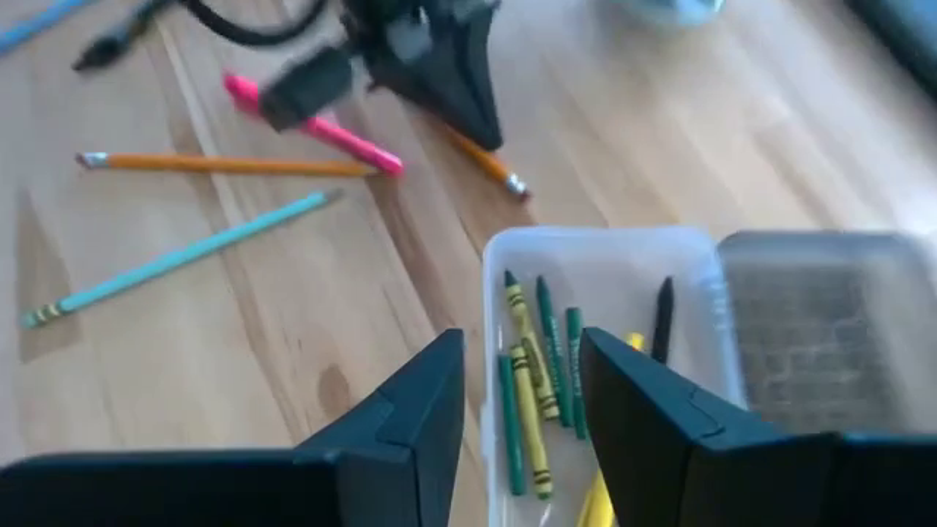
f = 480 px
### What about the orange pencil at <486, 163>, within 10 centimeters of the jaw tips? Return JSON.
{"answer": false}

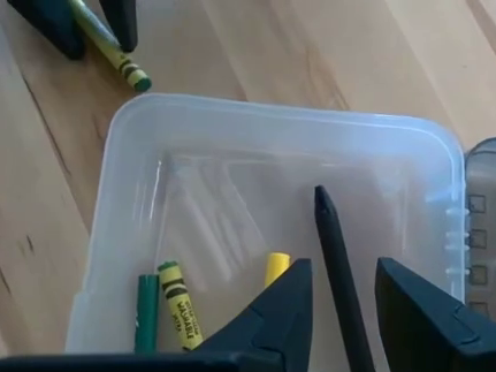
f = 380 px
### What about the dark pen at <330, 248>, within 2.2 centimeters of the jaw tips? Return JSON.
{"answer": false}

